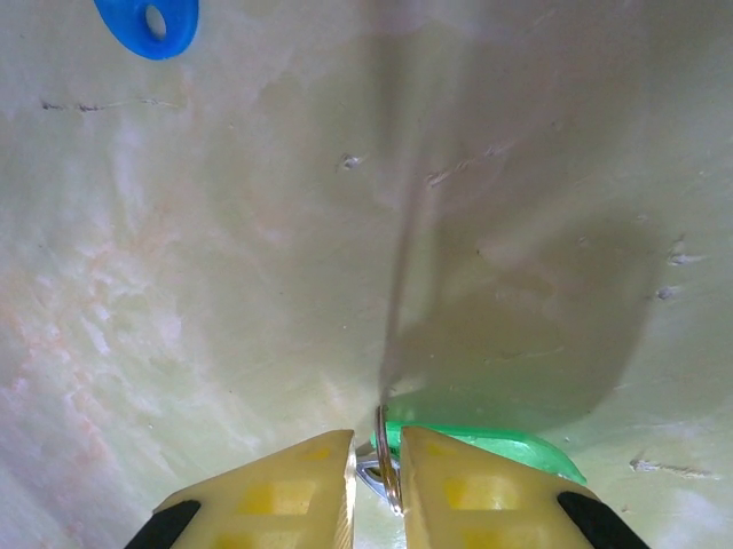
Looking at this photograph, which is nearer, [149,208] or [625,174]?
[625,174]

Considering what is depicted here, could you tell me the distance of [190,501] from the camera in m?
0.064

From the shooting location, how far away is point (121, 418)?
0.556ft

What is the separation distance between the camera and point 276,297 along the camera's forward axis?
10.3 centimetres

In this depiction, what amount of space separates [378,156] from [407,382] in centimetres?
5.1

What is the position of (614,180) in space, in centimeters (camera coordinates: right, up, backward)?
(3.5, 1.4, -6.4)

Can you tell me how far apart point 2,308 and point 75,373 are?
0.036 metres

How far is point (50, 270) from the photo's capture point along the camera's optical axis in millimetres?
138

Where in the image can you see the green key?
[481,445]

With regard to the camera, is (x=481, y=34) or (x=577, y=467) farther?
(x=577, y=467)

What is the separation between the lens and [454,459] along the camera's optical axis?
76 mm

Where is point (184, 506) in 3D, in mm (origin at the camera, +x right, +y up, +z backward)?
(-26, -33, -63)

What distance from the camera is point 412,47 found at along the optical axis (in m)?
0.066

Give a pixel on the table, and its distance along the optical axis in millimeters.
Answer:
[229,285], 108 millimeters

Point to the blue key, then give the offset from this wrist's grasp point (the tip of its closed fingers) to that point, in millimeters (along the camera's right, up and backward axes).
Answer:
(146, 23), offset (-43, 83, 11)

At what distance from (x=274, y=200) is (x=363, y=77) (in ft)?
0.103

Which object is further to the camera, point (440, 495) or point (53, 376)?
point (53, 376)

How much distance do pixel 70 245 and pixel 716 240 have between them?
15.0 centimetres

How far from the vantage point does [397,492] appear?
11.6cm

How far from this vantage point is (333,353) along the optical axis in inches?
4.12
